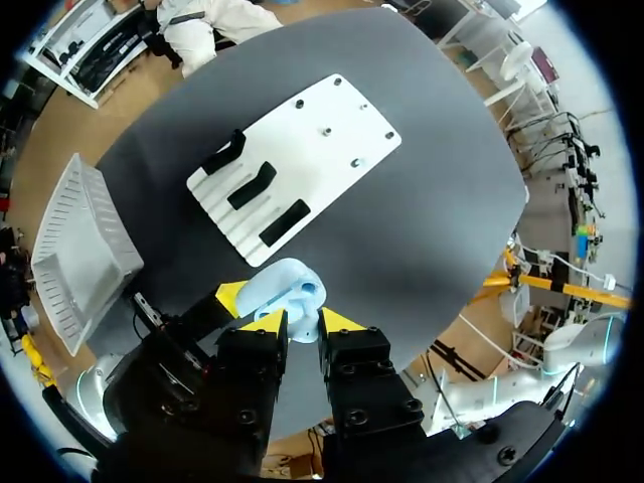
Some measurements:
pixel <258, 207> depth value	27.3 centimetres
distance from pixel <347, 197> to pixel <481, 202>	30.5 centimetres
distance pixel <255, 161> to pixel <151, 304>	27.9 centimetres
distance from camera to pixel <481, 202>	33.3 centimetres
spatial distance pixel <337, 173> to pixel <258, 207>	11.8 centimetres
